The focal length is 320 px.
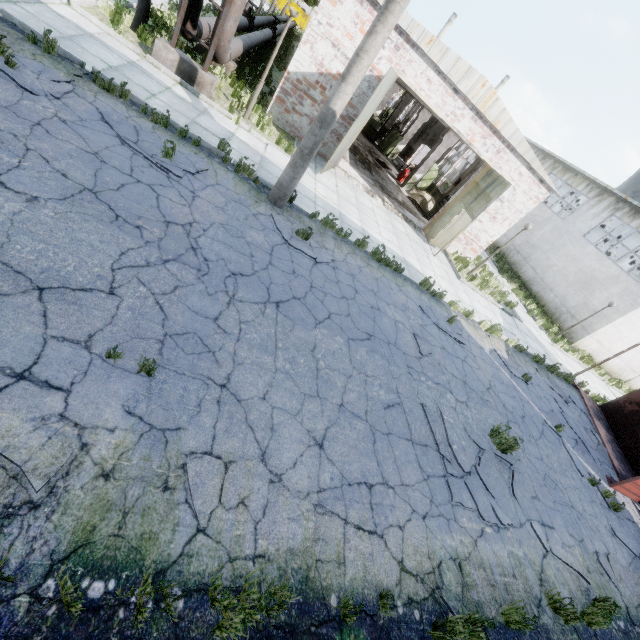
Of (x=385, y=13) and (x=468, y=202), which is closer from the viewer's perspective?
(x=385, y=13)

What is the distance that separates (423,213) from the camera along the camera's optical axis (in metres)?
18.8

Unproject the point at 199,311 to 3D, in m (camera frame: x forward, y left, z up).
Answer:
(4.74, 1.79, 0.13)

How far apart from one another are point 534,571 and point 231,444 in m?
5.82

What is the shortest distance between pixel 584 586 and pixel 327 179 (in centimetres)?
1325

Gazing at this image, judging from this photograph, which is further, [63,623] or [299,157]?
[299,157]

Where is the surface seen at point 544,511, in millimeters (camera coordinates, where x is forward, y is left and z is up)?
(6898, -4840, -4128)

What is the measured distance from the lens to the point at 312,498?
397cm

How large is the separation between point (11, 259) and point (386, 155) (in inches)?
1026

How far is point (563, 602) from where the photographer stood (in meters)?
5.48

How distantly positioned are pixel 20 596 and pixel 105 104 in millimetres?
8151

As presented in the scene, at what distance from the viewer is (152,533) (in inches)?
113

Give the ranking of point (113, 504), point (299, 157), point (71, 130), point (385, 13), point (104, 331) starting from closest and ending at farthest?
point (113, 504) < point (104, 331) < point (71, 130) < point (385, 13) < point (299, 157)

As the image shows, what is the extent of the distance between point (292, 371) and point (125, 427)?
242cm

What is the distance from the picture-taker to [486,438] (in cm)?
727

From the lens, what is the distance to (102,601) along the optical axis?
2.45 metres

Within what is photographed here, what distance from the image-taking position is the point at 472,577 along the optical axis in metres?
4.61

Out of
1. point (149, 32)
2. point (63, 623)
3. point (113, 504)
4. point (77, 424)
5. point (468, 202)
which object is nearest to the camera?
point (63, 623)

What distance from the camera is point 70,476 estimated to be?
2783 mm

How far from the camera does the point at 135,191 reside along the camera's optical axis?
5547mm

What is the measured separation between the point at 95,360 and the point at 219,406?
1444 millimetres

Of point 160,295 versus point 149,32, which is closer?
point 160,295

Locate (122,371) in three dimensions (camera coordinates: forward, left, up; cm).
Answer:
(358, 221, -58)
